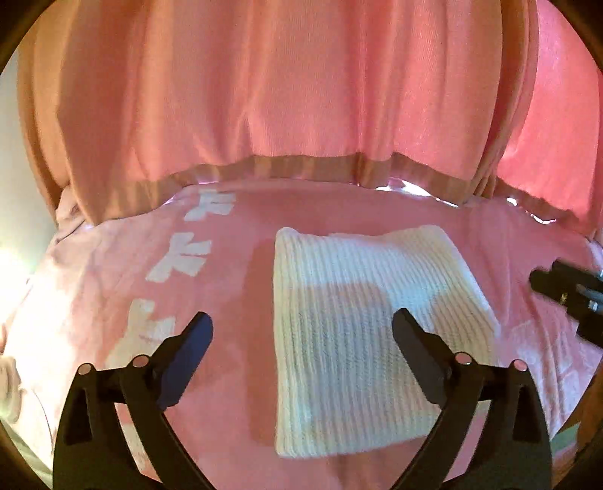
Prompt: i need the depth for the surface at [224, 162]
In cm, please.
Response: The surface at [224, 162] sits 40.9 centimetres from the camera.

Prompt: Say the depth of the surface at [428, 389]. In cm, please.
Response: The distance between the lens and the surface at [428, 389] is 6.6 centimetres.

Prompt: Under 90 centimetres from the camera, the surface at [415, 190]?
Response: yes

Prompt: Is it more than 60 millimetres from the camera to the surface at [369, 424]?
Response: yes

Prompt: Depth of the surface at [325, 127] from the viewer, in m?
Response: The camera sees the surface at [325, 127] at a depth of 0.393 metres.

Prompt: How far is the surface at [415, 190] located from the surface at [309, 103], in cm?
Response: distance from the surface at [415, 190] to the surface at [309, 103] is roughly 31.2 centimetres

